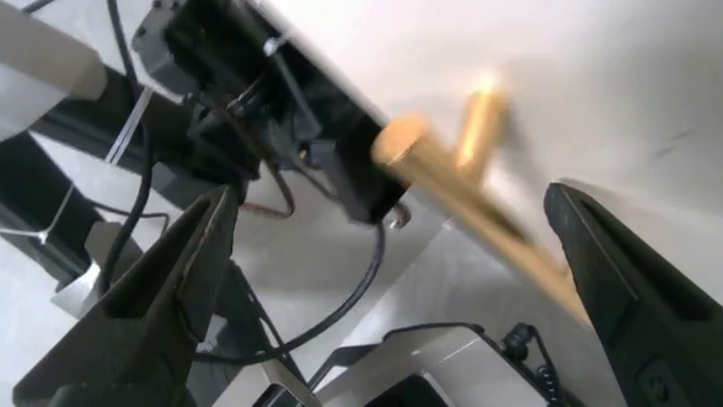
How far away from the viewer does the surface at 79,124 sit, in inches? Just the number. 11.7
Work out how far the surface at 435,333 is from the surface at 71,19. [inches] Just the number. 26.3
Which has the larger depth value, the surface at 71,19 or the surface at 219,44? surface at 71,19
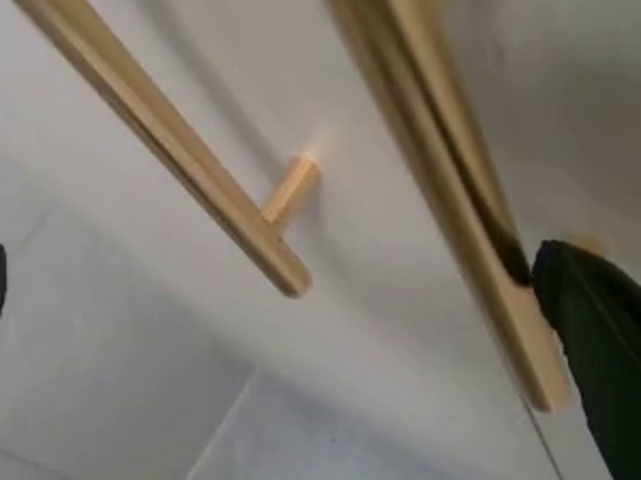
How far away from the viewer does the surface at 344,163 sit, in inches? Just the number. 8.3
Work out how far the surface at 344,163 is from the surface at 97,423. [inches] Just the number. 22.4
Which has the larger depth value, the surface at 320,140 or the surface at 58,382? surface at 58,382
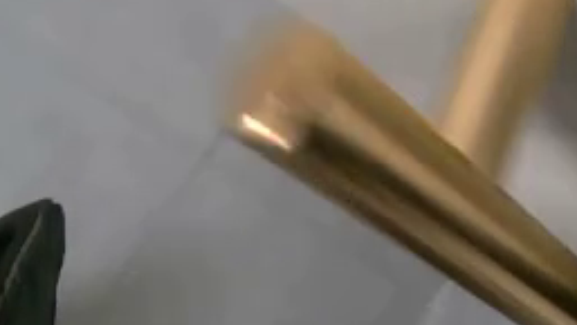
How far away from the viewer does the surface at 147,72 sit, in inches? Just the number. 22.7
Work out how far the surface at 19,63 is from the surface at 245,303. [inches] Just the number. 13.0
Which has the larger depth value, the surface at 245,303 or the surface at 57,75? surface at 245,303
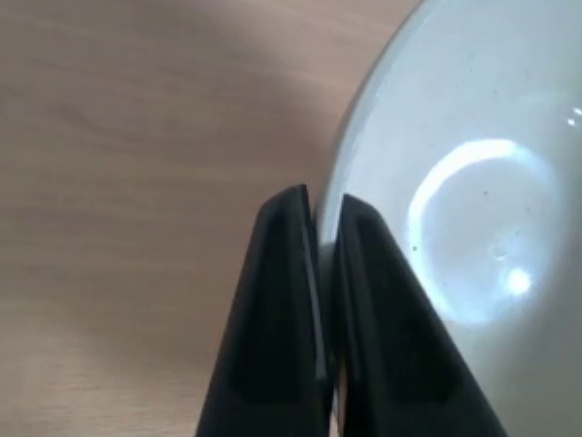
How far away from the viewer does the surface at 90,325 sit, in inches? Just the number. 7.4
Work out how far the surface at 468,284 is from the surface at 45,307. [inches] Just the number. 4.8
